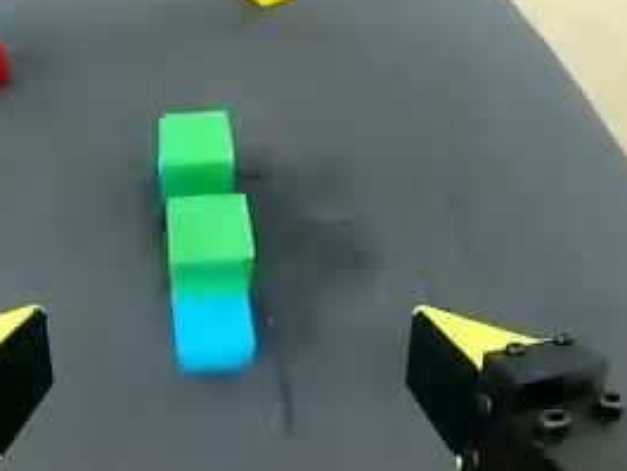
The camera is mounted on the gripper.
Q1. For the log: distance between the surface at (46, 27) and the surface at (223, 114)? Reply in plain English.
A1. From the surface at (46, 27) to the surface at (223, 114) it is 21.5 cm.

Q2. how far away is the surface at (223, 114) from the camera in this shot
Reply in plain English.
A2. Seen from the camera, the surface at (223, 114) lies at a depth of 21.2 cm.

Q3. Please determine whether the surface at (573, 358) is closer to the camera than the surface at (457, 171). Write 1 for yes and 0 for no.
A3. 1

